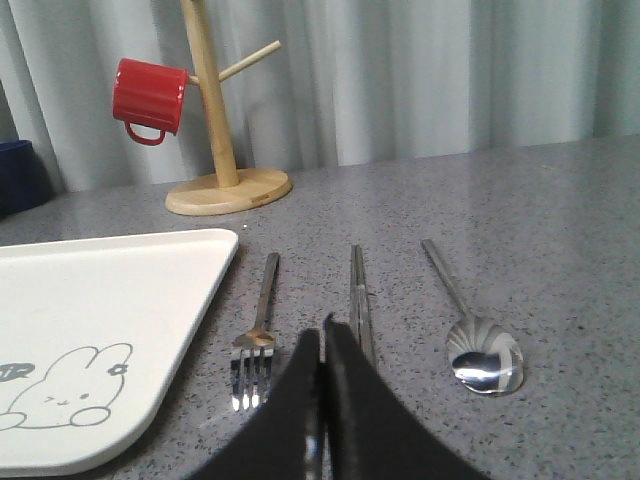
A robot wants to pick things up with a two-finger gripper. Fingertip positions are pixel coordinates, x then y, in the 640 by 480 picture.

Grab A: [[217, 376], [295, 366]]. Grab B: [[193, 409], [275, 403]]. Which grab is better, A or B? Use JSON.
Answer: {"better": "A", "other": "slips"}

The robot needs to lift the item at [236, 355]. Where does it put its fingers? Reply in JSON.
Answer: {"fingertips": [[214, 373], [297, 362]]}

